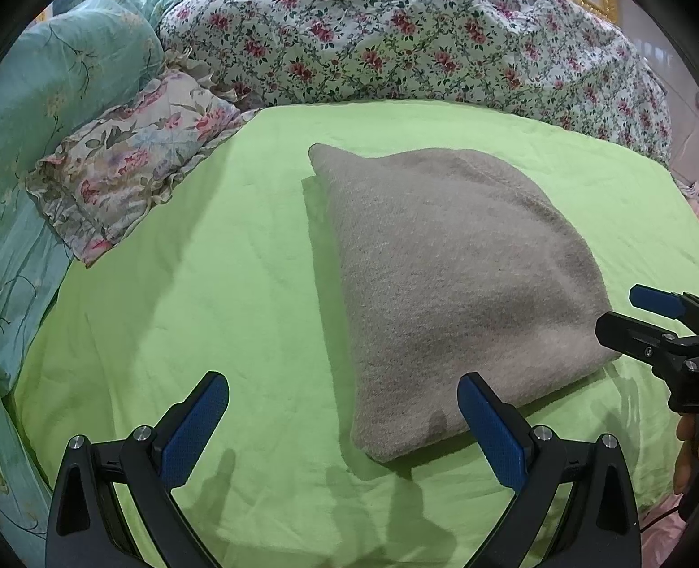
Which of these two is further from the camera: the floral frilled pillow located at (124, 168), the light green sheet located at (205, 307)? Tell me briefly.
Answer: the floral frilled pillow
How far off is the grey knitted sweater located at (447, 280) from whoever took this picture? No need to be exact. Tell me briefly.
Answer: 6 in or so.
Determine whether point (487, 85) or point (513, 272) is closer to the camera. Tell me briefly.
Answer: Going with point (513, 272).
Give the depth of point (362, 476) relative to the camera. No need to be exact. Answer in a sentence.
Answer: It's 6 in away.
